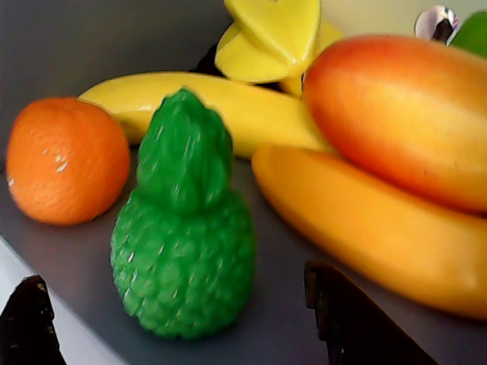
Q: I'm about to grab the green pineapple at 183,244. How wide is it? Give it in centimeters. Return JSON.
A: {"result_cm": 3.5}
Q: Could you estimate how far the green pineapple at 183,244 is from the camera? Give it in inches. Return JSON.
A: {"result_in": 4.7}
